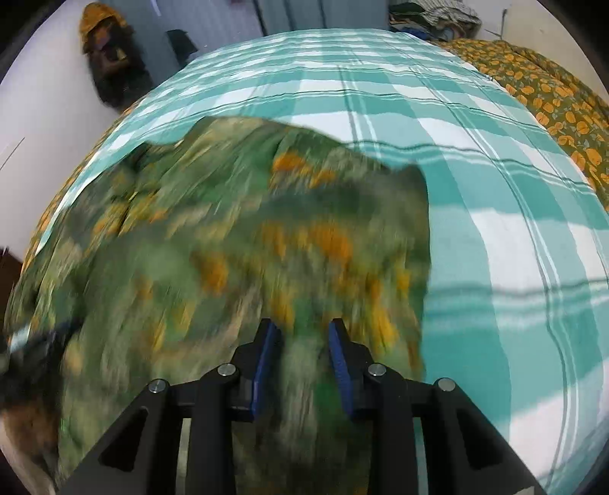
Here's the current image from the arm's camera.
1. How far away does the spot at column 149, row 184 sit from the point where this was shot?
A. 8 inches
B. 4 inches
A
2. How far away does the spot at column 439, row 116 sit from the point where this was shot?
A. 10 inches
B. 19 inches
A
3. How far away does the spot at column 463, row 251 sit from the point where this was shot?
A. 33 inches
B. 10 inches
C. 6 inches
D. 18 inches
C
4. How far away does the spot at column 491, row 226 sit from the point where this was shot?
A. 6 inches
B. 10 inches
A
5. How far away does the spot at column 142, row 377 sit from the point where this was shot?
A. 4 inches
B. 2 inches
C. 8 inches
A
